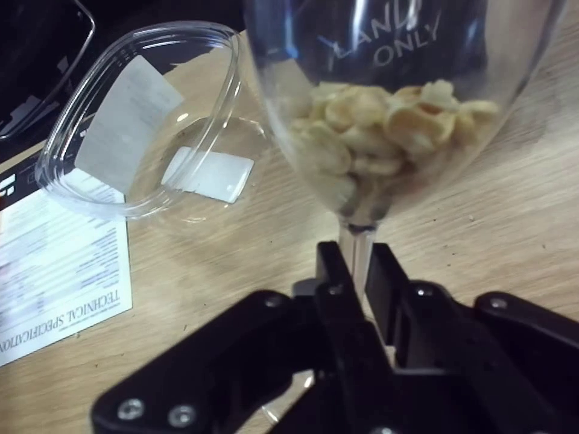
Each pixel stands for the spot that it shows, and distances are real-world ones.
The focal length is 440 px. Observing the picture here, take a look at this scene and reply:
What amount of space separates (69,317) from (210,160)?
21.8 cm

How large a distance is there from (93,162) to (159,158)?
8.0 cm

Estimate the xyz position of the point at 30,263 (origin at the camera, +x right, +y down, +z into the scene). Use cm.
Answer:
(-30.4, 5.5, 51.2)

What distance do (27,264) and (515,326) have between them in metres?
0.542

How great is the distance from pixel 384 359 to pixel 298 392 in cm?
25.5

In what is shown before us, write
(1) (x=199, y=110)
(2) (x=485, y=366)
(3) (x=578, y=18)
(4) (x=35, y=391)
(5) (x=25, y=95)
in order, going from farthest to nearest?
(5) (x=25, y=95)
(1) (x=199, y=110)
(4) (x=35, y=391)
(3) (x=578, y=18)
(2) (x=485, y=366)

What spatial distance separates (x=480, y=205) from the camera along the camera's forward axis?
33.3 centimetres

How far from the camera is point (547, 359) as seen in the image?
109mm

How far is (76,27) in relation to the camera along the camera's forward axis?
1.714 m

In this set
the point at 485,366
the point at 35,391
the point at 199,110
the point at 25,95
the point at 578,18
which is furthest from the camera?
the point at 25,95

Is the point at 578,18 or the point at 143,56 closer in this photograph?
the point at 578,18

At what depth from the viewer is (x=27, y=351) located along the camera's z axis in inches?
17.83

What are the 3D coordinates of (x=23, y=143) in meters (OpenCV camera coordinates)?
(-1.304, -0.362, 2.137)

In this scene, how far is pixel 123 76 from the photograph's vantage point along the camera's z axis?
44.4 centimetres

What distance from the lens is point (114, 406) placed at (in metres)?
0.082

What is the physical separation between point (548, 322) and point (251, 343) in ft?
0.246

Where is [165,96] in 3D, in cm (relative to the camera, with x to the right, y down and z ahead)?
(-13.6, -13.3, 48.3)

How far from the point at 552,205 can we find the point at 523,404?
0.914ft

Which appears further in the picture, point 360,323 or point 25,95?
point 25,95

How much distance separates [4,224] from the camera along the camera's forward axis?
22.41 inches

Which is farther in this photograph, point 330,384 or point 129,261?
point 129,261

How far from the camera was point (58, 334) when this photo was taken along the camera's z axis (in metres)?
0.444

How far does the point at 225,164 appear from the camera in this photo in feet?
1.483
